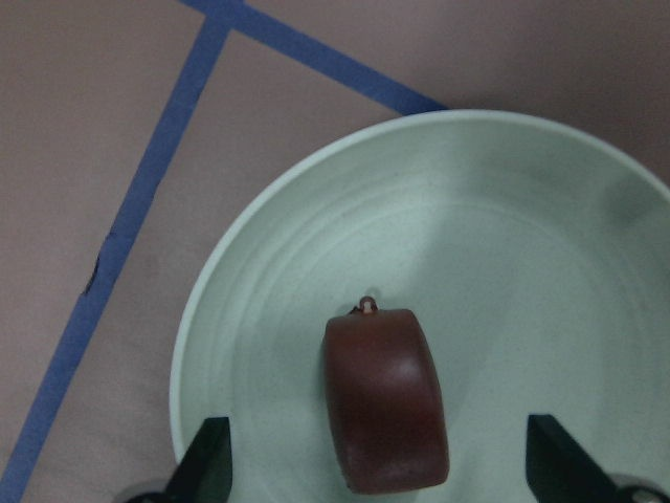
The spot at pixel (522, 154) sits seventeen centimetres from the camera.
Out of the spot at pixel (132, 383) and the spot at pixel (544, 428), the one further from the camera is the spot at pixel (132, 383).
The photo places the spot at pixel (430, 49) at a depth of eighteen centimetres.
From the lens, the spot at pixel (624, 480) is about eighteen centimetres away.
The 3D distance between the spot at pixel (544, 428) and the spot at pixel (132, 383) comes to fifteen centimetres.
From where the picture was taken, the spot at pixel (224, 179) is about eighteen centimetres away.
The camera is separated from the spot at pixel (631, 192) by seventeen centimetres.
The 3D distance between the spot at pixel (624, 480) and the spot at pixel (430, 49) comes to seventeen centimetres.
